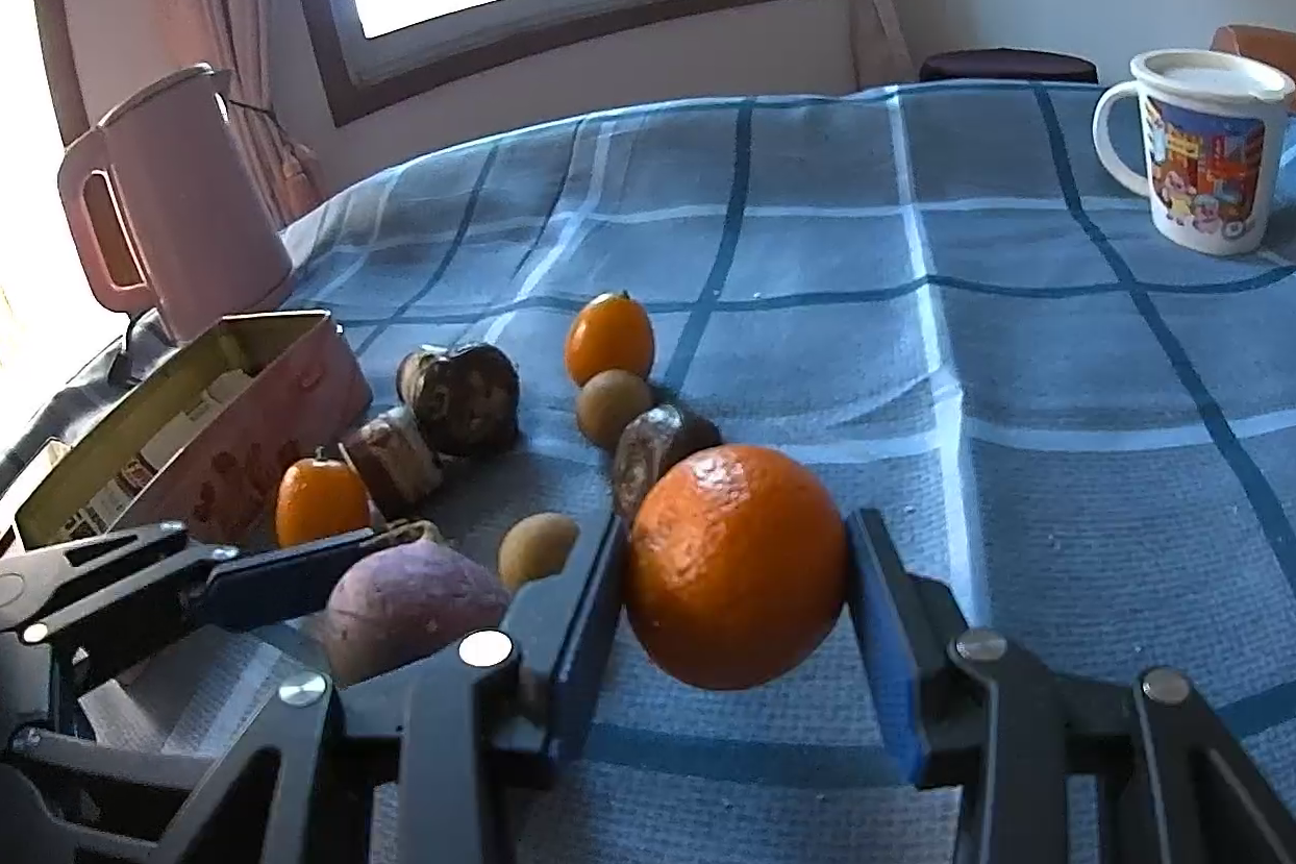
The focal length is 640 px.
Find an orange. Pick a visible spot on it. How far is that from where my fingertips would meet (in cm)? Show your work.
Where the fingertips would meet: at (734, 539), depth ~ 12.9 cm
Orange: at (739, 541), depth ~ 9.9 cm
Ahead = object depth - fingertip depth = 9.9 - 12.9 = -3.0 cm
Right of the fingertips ~ 0.1 cm
Down from the fingertips ~ -0.8 cm
Total distance = sqrt(ahead**2 + right**2 + down**2) = sqrt((-3.0)**2 + 0.1**2 + (-0.8)**2) = 3.1 cm
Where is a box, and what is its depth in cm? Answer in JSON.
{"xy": [201, 447], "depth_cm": 18.9}
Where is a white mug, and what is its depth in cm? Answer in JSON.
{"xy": [1214, 113], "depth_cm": 22.1}
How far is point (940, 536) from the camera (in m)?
0.158
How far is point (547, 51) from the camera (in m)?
1.340
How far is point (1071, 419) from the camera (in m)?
0.192
